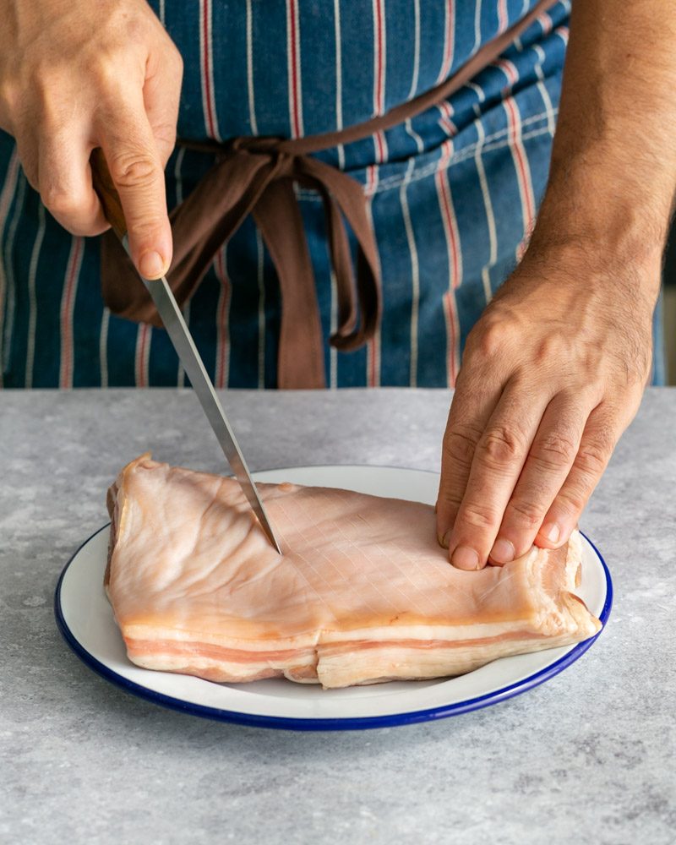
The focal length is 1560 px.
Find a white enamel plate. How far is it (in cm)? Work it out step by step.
Position in the image: (308, 699)
Endpoints: (63, 635), (591, 640)
Size in the image = sqrt((591 - 63)**2 + (640 - 635)**2) = 528 px
True size ~ 23.8 cm
Depth = focal length * true size / size in the image = 1560 * 23.8 / 528 = 70.3 cm
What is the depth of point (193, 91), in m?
1.028
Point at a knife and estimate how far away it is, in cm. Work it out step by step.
Position in the image: (184, 346)
Endpoints: (93, 154), (279, 553)
Size in the image = sqrt((279 - 93)**2 + (553 - 154)**2) = 440 px
True size ~ 22.4 cm
Depth = focal length * true size / size in the image = 1560 * 22.4 / 440 = 79.4 cm
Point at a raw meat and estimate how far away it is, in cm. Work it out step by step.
Position in the image: (318, 586)
Endpoints: (109, 559), (599, 624)
Size in the image = sqrt((599 - 109)**2 + (624 - 559)**2) = 494 px
True size ~ 23.3 cm
Depth = focal length * true size / size in the image = 1560 * 23.3 / 494 = 73.6 cm
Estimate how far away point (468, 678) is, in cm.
69.9
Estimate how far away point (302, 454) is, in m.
0.990
